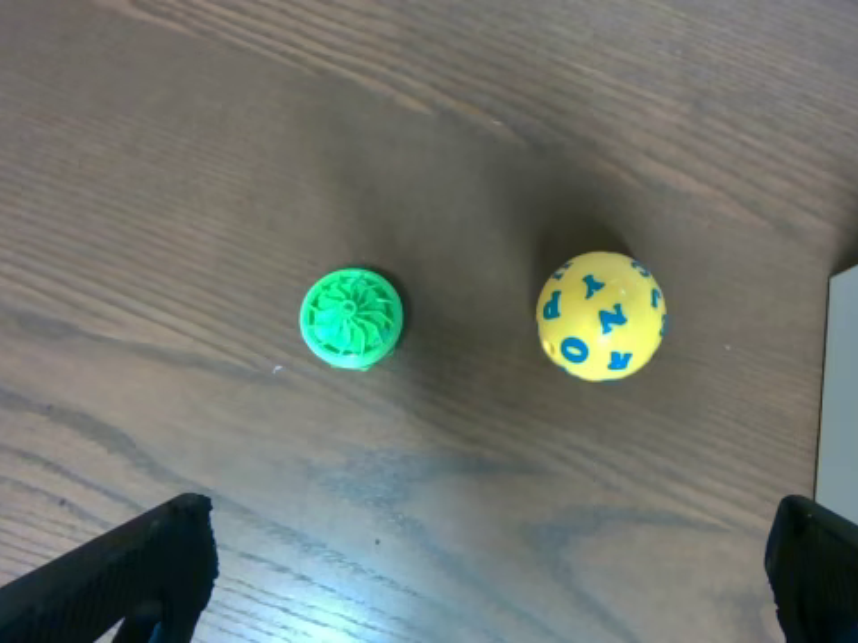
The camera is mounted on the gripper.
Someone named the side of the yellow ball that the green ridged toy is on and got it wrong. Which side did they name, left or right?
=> right
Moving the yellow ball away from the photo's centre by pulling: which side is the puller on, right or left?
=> right
